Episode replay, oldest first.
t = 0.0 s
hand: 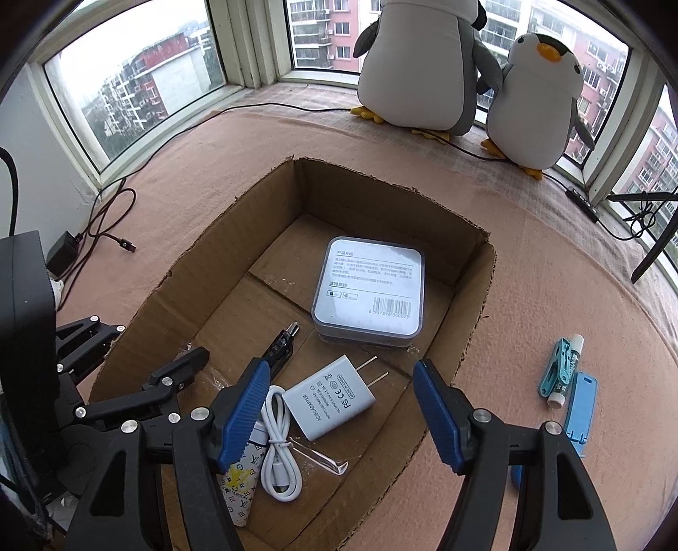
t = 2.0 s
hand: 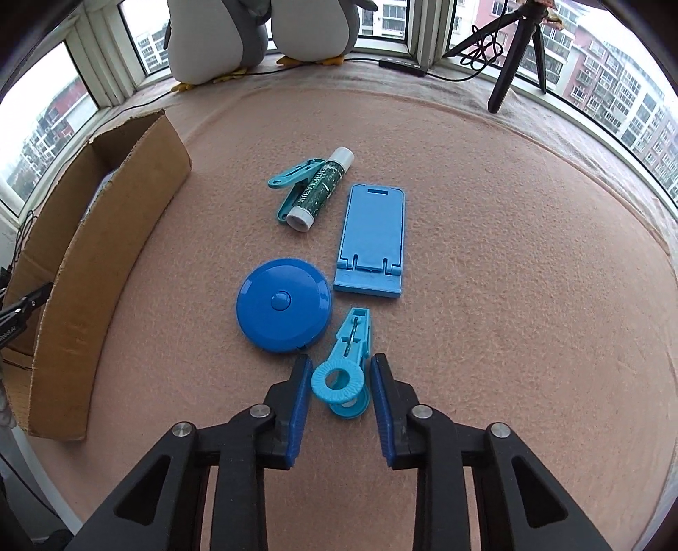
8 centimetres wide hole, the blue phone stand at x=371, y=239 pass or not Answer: Yes
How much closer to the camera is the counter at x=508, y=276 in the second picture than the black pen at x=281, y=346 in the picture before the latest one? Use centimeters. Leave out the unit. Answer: 3.0
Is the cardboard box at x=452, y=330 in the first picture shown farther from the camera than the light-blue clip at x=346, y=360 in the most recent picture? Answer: Yes
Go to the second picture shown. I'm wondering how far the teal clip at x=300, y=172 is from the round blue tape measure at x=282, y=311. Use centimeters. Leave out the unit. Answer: 8.7
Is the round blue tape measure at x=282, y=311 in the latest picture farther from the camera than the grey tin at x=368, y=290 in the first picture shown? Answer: No
